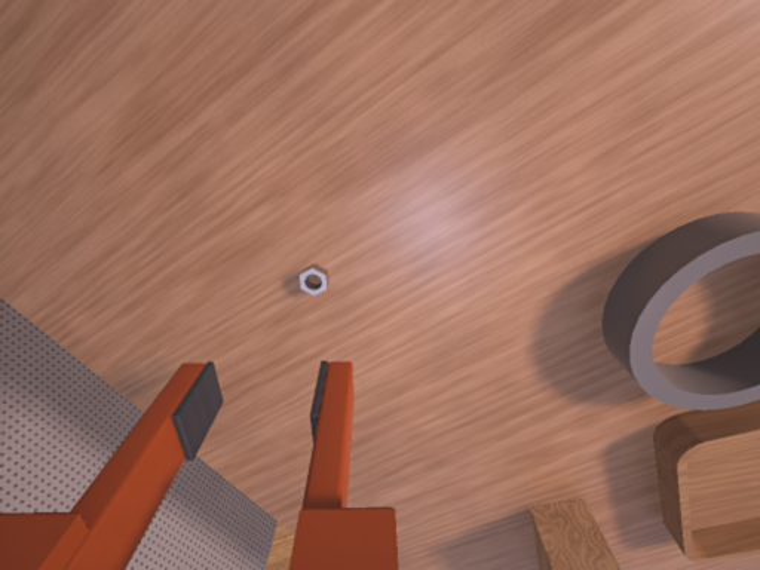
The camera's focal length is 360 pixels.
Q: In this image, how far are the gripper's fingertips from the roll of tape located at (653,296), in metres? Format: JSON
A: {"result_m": 0.161}
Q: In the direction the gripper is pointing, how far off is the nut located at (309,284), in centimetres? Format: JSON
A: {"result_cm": 6.6}
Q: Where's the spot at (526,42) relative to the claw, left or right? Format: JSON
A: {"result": "right"}
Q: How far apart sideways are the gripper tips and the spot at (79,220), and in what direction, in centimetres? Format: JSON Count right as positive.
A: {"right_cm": -10.5}
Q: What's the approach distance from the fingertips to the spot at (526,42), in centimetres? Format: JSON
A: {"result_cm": 6.6}
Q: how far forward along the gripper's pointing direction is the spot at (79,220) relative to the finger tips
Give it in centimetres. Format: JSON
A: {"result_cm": 7.3}
